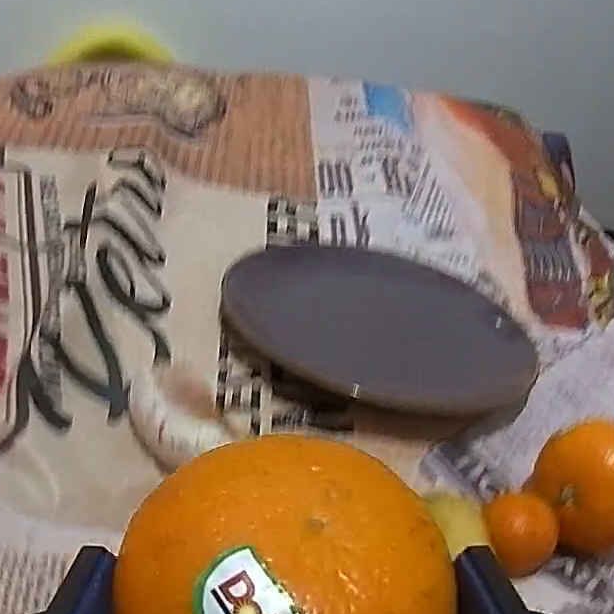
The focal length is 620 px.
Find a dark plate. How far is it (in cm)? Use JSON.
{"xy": [379, 328], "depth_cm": 37.7}
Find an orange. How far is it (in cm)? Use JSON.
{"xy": [285, 581], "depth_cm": 9.2}
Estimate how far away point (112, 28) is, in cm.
109.8
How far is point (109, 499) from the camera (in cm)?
25.7
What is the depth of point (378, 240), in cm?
46.6
